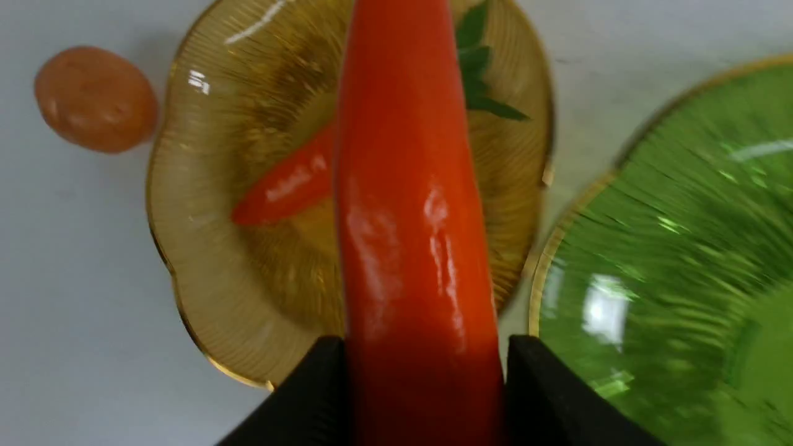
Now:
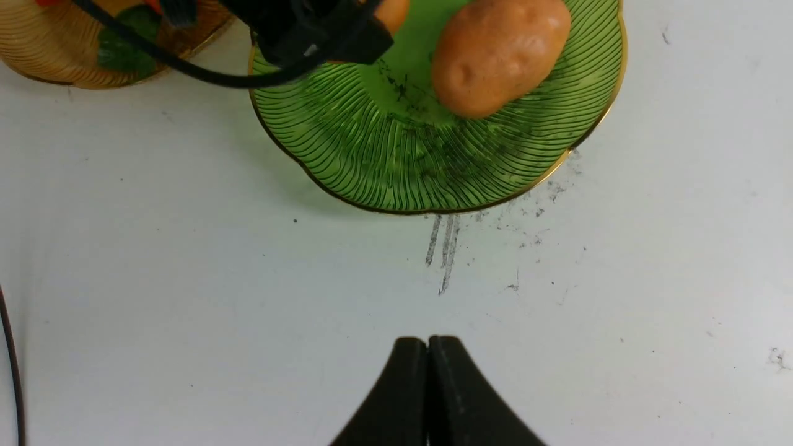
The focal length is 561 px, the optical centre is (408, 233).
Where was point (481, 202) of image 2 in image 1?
out of view
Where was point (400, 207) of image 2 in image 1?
out of view
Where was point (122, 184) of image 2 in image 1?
out of view
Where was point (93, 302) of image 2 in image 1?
out of view
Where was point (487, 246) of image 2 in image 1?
out of view
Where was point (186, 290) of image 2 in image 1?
out of view
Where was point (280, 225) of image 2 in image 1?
out of view
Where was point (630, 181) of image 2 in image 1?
out of view
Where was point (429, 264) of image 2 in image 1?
out of view
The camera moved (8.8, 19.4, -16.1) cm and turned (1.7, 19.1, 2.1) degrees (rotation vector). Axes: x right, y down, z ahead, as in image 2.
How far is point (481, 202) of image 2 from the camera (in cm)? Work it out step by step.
Same point in image 1: out of view, so can't triangulate
Estimated depth ≈ 35.9 cm
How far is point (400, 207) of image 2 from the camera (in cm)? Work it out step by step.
Same point in image 1: out of view, so can't triangulate
Estimated depth ≈ 36.1 cm
